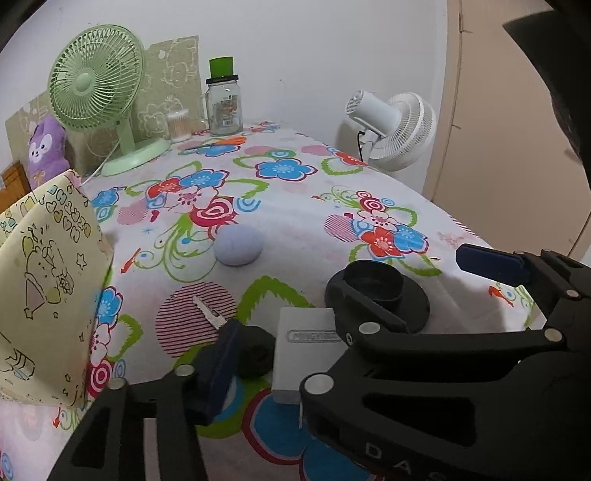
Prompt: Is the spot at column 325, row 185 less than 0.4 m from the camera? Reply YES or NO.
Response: YES

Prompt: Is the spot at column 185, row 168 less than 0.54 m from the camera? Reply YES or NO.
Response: YES

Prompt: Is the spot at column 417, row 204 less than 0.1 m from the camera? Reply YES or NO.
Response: NO

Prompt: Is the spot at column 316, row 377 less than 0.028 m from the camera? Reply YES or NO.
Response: NO

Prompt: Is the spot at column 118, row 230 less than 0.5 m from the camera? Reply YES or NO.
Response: YES

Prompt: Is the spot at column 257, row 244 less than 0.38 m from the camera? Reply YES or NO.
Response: YES

